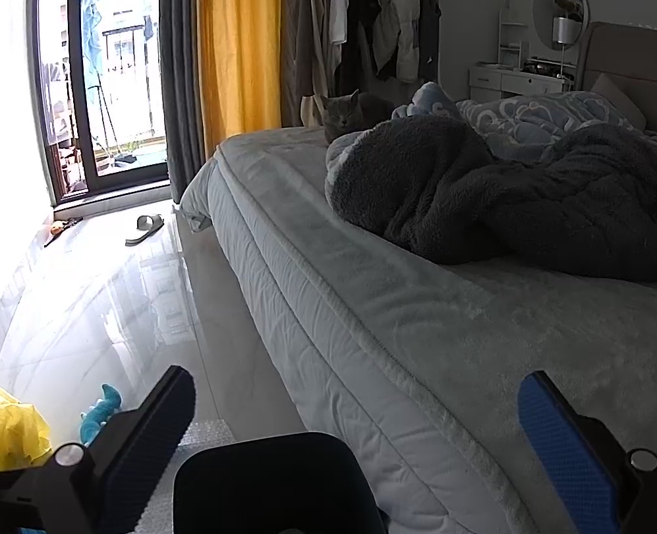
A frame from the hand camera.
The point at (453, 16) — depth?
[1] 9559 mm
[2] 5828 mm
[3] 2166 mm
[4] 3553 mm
[3]
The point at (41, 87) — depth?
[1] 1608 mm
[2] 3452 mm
[1]
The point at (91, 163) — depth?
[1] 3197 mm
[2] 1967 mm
[2]
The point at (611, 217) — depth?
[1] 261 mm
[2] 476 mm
[2]
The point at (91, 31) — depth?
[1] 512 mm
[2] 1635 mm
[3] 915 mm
[2]
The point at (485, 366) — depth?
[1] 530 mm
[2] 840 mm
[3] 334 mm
[3]
